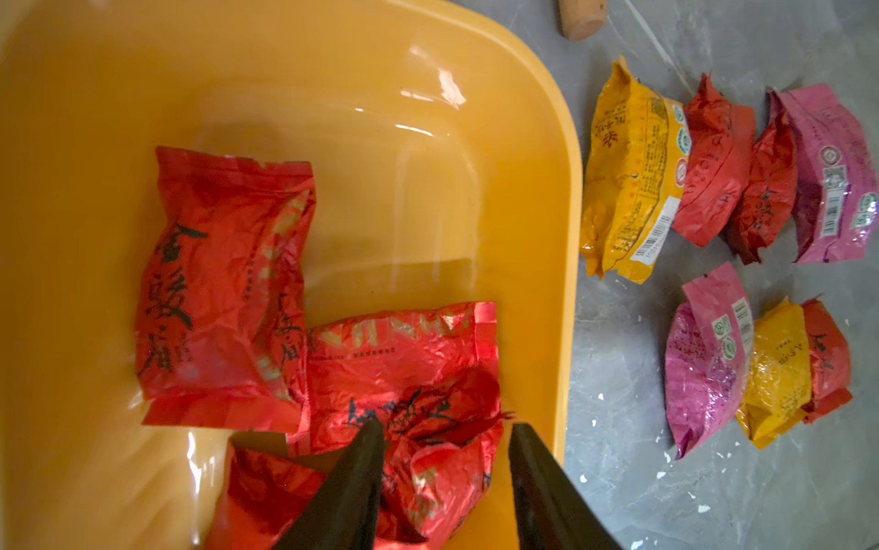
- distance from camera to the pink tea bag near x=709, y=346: 199 mm
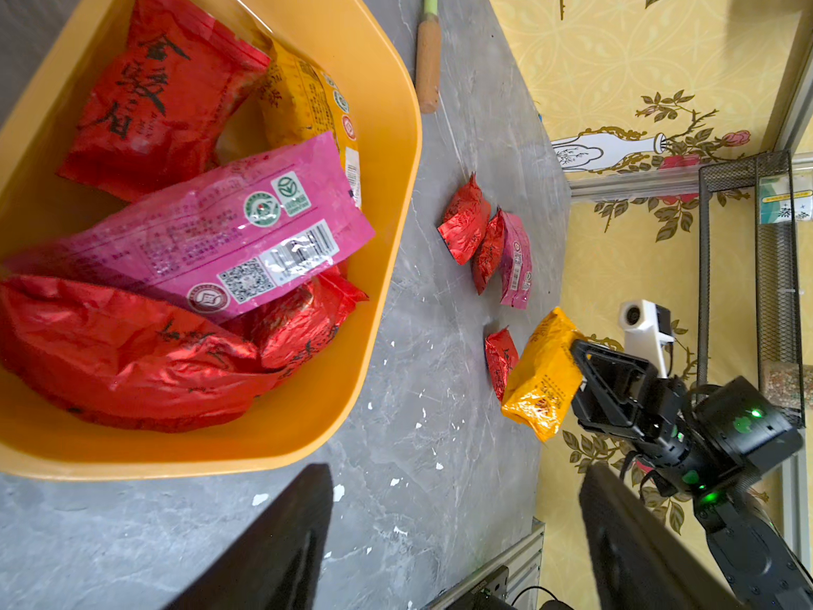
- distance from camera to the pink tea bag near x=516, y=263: 495 mm
